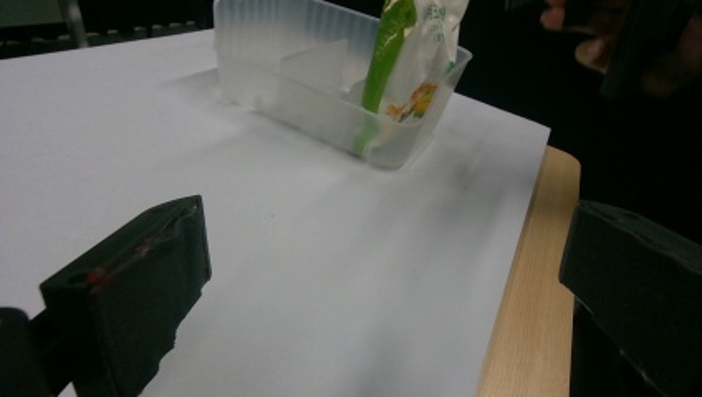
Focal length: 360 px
How far away does the spot at pixel (x=351, y=295) sit from the point where this was shot?
A. 12.0cm
B. 21.8cm
C. 6.6cm
Answer: B
Along the viewing direction, how far away is the bag @ (x=404, y=50)?
A. 30.5cm
B. 14.2cm
Answer: A
Seen from the camera, which is farther off, the spot at pixel (x=308, y=344) or the container @ (x=288, y=91)?
A. the container @ (x=288, y=91)
B. the spot at pixel (x=308, y=344)
Answer: A
What's the distance to the spot at pixel (x=143, y=338) from the camera position?
A. 6.6cm
B. 3.0cm
Answer: A
I'd like the distance from the camera to the spot at pixel (x=494, y=191).
A. 34.2cm
B. 65.1cm
Answer: A
Range to the spot at pixel (x=9, y=209)?
A. 15.0cm
B. 21.8cm
C. 10.3cm
Answer: B
farther from camera: the spot at pixel (x=146, y=260) than the spot at pixel (x=110, y=42)?
A. Yes
B. No
Answer: B
